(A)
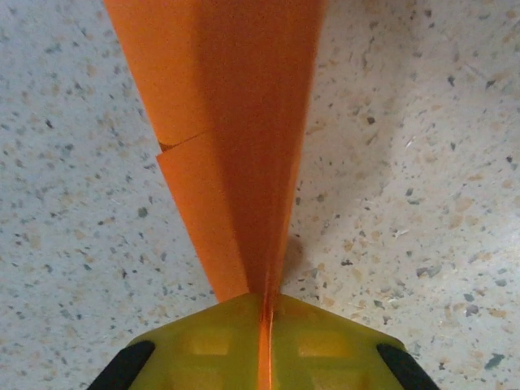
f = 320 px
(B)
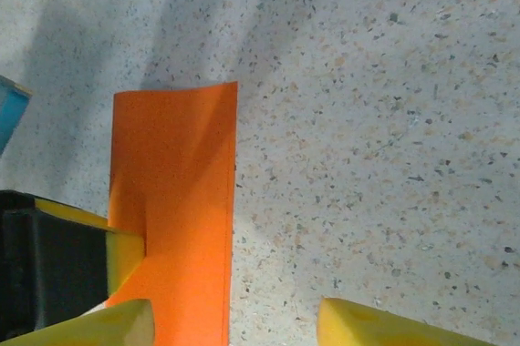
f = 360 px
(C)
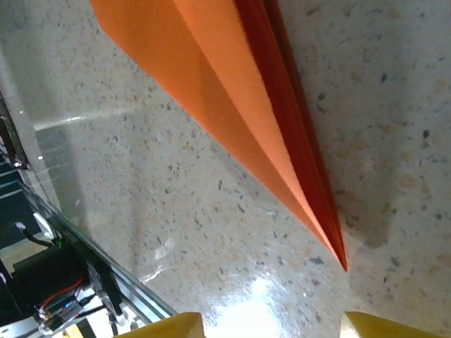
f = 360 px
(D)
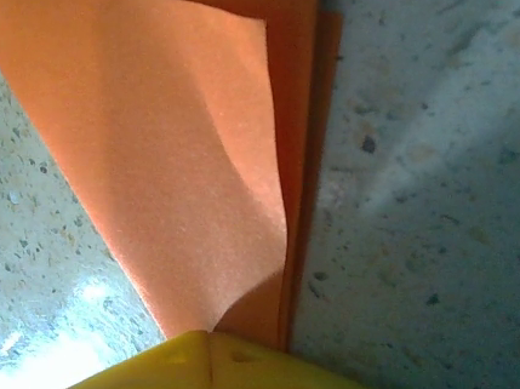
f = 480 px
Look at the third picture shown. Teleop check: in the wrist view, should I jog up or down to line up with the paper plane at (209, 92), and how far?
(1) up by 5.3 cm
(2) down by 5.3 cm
(1)
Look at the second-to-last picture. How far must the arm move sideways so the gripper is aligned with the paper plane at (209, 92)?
left by 1.9 cm
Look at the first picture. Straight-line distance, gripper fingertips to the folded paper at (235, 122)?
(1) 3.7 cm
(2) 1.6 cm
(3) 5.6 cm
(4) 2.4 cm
(3)
